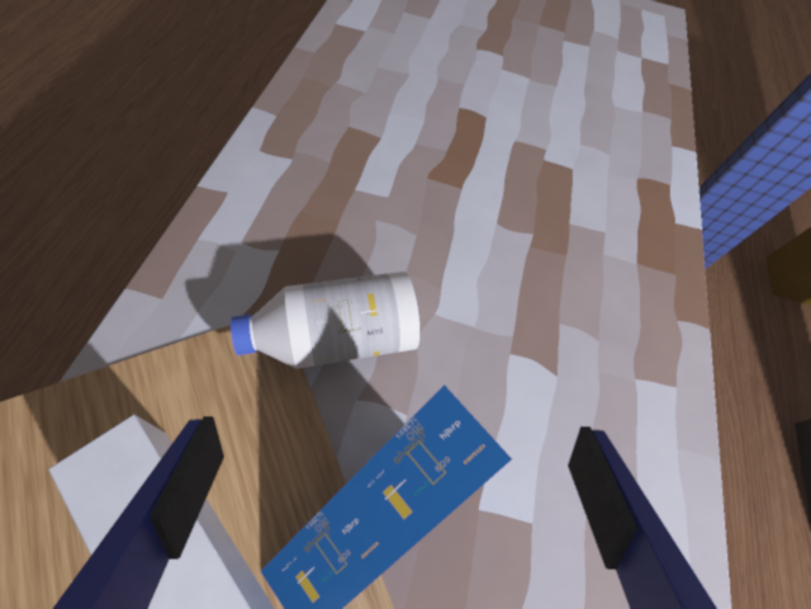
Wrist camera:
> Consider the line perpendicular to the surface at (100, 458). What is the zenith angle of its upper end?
0°.
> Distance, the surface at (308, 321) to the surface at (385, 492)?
0.128 m.
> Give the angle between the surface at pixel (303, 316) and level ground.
14°.
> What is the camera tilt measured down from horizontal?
61°.
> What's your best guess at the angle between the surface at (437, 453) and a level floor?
42°.
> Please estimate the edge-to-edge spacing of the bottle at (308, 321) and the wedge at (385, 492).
0.060 m.
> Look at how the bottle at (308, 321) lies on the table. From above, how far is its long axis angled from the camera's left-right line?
12°.
